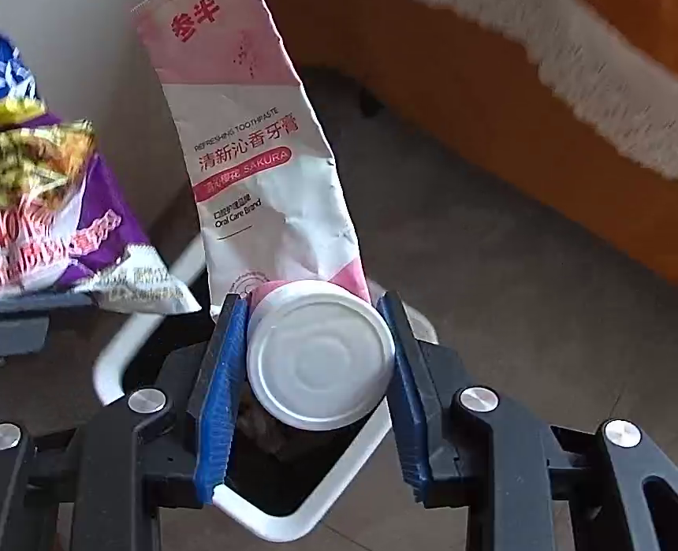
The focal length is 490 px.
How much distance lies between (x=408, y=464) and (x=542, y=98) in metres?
0.42

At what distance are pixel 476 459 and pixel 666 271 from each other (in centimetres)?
61.3

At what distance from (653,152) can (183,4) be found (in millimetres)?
367

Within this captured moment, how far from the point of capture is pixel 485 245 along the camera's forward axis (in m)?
0.69

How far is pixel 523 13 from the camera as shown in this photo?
1.055ft

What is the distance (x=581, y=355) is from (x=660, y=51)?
1.592 ft

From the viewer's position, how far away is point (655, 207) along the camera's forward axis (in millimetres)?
429

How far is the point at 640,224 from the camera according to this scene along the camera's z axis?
47.7 centimetres

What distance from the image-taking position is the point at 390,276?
2.231 ft

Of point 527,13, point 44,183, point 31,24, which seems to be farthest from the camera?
point 527,13

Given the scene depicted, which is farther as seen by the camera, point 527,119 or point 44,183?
point 527,119

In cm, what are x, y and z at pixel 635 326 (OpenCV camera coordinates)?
(46.1, 9.8, 65.6)

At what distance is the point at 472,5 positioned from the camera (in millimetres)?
345

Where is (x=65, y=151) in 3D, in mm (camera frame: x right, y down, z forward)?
(-81, -34, 123)

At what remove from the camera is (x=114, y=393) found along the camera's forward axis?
1.131 feet

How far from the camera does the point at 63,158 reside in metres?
0.12

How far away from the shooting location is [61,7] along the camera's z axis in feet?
0.94

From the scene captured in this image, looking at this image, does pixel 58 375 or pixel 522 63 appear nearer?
pixel 522 63

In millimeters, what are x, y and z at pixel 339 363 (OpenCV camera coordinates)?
(0, 18, 100)

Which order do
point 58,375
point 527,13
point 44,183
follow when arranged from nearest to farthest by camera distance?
point 44,183 → point 527,13 → point 58,375

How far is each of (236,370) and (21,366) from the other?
710 mm

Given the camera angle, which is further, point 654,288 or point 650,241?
point 654,288

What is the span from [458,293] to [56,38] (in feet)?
1.90
